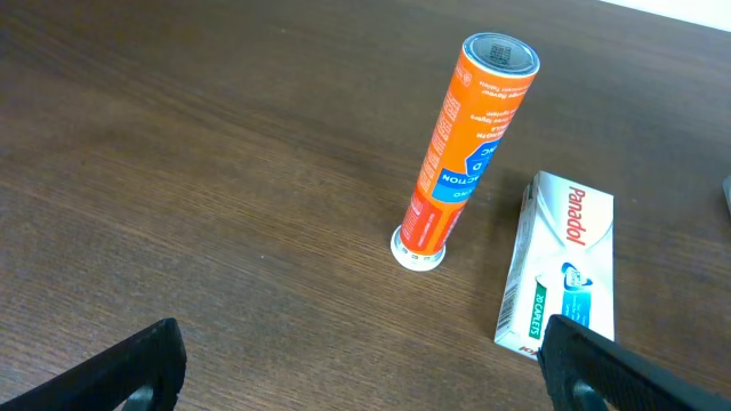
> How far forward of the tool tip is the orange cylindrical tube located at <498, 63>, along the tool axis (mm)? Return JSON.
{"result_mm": 67}
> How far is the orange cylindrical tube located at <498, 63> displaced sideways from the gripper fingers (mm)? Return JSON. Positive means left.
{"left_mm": -47}
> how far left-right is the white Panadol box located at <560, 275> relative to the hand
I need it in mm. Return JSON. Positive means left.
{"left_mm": -109}
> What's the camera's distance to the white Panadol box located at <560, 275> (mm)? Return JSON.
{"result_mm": 207}
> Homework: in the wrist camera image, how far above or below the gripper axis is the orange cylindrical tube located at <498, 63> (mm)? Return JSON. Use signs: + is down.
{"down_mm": -60}
